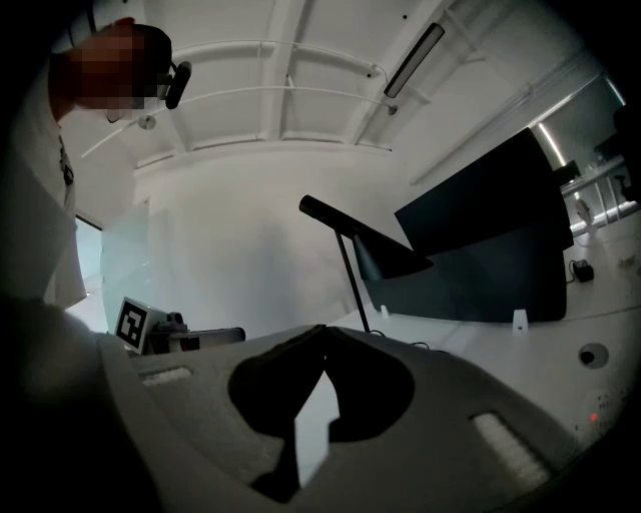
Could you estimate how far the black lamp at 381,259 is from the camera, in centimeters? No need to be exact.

Roughly 27 centimeters.

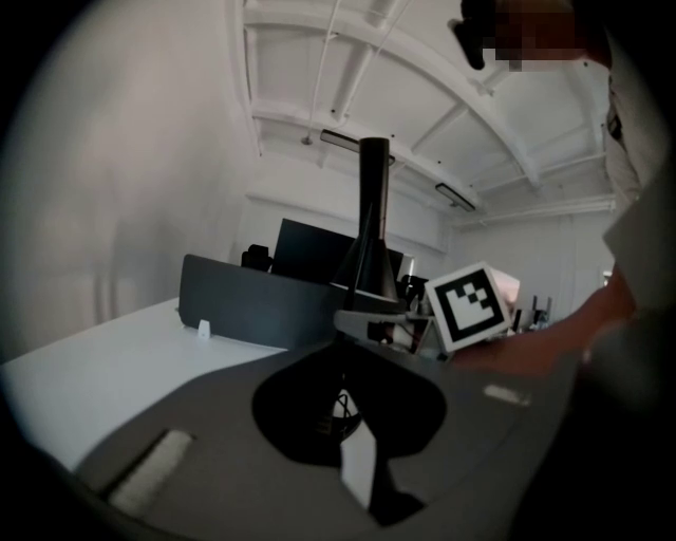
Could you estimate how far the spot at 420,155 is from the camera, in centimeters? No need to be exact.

Roughly 252 centimeters.

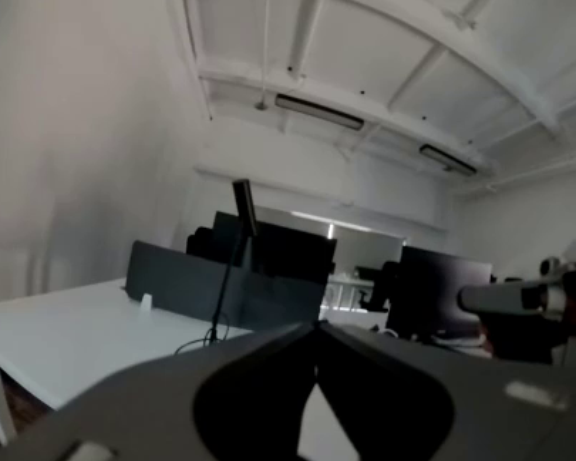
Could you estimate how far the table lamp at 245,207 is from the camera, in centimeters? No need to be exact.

Roughly 56 centimeters.

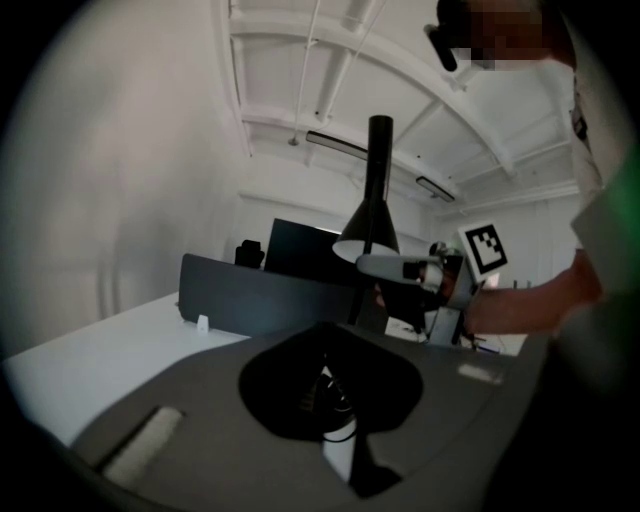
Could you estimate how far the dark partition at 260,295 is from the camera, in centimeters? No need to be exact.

Roughly 48 centimeters.

